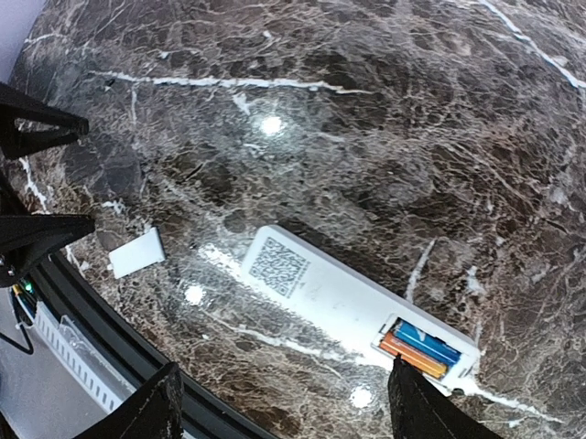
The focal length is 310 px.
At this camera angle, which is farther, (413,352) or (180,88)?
(180,88)

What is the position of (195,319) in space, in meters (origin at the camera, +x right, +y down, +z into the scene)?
(-0.066, 0.073, 0.217)

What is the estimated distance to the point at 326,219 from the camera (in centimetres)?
18.8

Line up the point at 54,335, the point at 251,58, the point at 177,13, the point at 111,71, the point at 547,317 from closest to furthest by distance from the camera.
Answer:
the point at 547,317
the point at 251,58
the point at 177,13
the point at 111,71
the point at 54,335

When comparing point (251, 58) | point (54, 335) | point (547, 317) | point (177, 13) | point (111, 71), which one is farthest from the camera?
point (54, 335)

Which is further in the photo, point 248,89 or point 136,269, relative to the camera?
point 136,269

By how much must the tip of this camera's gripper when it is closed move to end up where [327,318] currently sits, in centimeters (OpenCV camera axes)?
(2.3, 0.2, 7.3)

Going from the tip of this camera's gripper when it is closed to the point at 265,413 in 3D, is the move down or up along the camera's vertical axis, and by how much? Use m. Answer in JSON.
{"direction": "down", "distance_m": 0.090}

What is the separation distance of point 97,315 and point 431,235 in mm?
287

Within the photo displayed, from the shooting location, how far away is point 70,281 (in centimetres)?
26.4

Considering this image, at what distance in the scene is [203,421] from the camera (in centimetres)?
21.7

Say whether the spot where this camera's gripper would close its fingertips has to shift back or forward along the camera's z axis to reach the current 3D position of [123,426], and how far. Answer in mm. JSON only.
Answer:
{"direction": "back", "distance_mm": 38}

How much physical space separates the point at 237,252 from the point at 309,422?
0.133 m

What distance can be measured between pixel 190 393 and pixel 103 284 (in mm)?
123

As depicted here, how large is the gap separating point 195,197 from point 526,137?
0.738ft

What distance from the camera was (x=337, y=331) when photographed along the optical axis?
0.542 feet

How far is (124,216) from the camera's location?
23.8 cm

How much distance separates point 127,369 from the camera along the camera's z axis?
0.242 meters

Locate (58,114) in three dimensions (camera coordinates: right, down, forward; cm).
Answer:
(-14.8, -6.9, 16.0)

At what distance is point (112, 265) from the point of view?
9.56 inches

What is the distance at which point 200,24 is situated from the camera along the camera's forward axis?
21.8 centimetres

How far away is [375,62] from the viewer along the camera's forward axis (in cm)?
17.8

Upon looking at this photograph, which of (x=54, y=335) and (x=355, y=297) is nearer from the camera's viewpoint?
(x=355, y=297)

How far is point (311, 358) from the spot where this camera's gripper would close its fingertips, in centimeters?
10.6

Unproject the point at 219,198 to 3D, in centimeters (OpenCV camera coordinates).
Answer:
(-4.4, -1.5, 21.0)

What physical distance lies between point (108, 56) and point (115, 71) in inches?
1.13

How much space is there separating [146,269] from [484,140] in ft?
0.840
